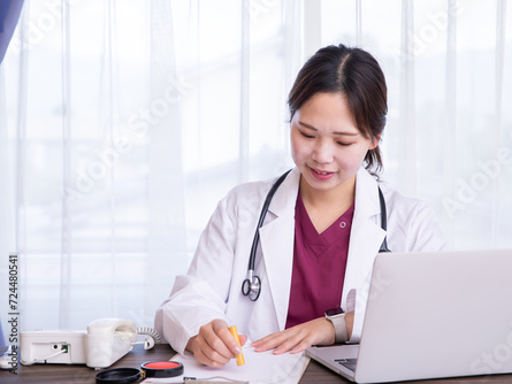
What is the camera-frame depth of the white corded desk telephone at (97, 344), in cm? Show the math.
Edge pixels: (20, 358), (157, 334)
Real size across the view ≈ 27.7 cm
Apparent size = √((157 - 20)² + (358 - 334)²) = 139 px
Focal length ≈ 600 px
Depth = focal length · real size / apparent size = 600 · 27.7 / 139 = 119.6 cm
